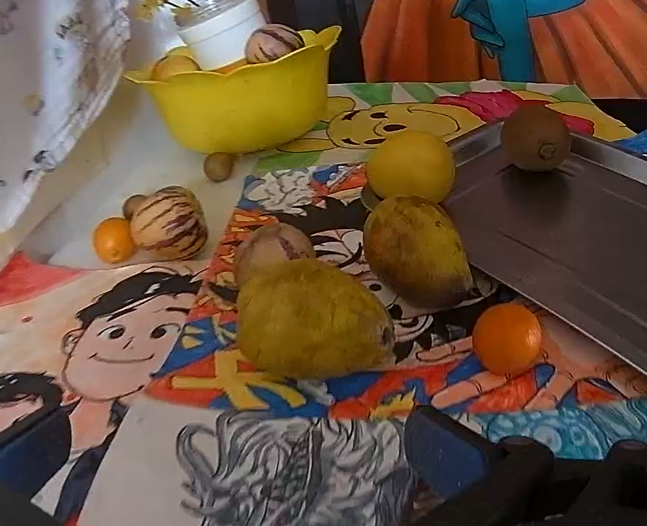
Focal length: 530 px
**Question:** which of the yellow lemon at <410, 165> and the cartoon-covered tabletop at <290, 470> does the camera see from farther away
Answer in a sentence.
**Answer:** Of the two, the yellow lemon at <410, 165> and the cartoon-covered tabletop at <290, 470>, the farther is the yellow lemon.

**Question:** depth of the yellow bowl at <233, 106>
Answer in a sentence.
**Answer:** Along the camera's viewing axis, the yellow bowl at <233, 106> is 44.7 centimeters out.

**Question:** Please tell me whether the spot at <28, 190> or the spot at <307, 446> is farther from the camera. Answer in a sentence.
**Answer:** For the spot at <28, 190> versus the spot at <307, 446>, the deeper object is the spot at <28, 190>.

**Question:** Pick the farther one: the spot at <411, 141> or the spot at <212, 326>. Answer in a sentence.
**Answer:** Out of the spot at <411, 141> and the spot at <212, 326>, the one further from the camera is the spot at <411, 141>.

**Question:** Tell me the distance from the camera to the spot at <433, 123>. Answer in a sentence.
**Answer:** Seen from the camera, the spot at <433, 123> lies at a depth of 53.2 centimeters.

